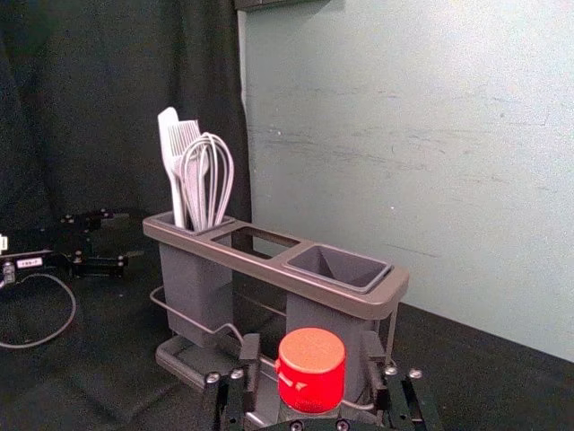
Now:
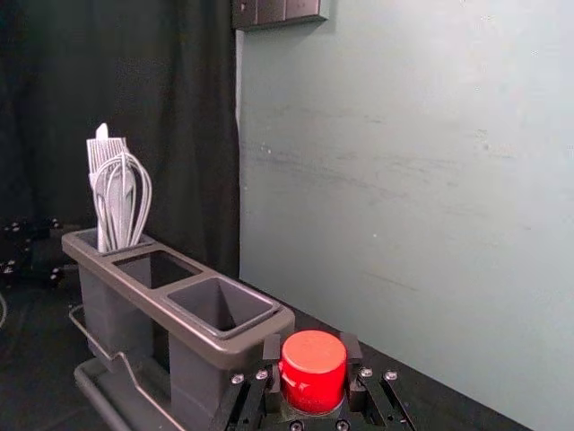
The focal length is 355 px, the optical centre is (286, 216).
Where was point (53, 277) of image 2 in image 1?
[120, 264]
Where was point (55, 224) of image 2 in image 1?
[104, 213]
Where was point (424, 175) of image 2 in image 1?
[441, 146]
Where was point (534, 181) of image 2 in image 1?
[549, 144]
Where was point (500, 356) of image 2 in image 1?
[519, 310]
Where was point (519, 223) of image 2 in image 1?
[536, 184]
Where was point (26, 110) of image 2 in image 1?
[35, 104]
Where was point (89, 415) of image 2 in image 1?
[182, 389]
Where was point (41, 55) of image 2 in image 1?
[46, 45]
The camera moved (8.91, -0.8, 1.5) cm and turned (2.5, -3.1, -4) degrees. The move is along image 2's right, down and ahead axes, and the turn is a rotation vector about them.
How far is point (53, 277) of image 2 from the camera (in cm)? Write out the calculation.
Match in image 1: (120, 264)
Lens distortion: small
With the camera's turn undone = (120, 264) rotated by (-2.5, 3.1, 4) degrees = (139, 268)
Disparity in x = 139 − 53 = 86 px
Pixels from centre = 139 − 286 = -147 px
Depth = (focal length × move right − pixels from centre × move ahead) / disparity = (355 × 8.91 − (-147) × 1.5) / 86 = (3163.05 − (-220.5)) / 86 = 3383.55 / 86 = 39.3 cm
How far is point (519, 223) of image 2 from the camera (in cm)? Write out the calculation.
Match in image 1: (536, 184)
Lens distortion: small
With the camera's turn undone = (536, 184) rotated by (-2.5, 3.1, 4) degrees = (567, 217)
Disparity in x = 567 − 519 = 48 px
Pixels from centre = 567 − 286 = 281 px
Depth = (focal length × move right − pixels from centre × move ahead) / disparity = (355 × 8.91 − 281 × 1.5) / 48 = (3163.05 − 421.5) / 48 = 2741.55 / 48 = 57.1 cm
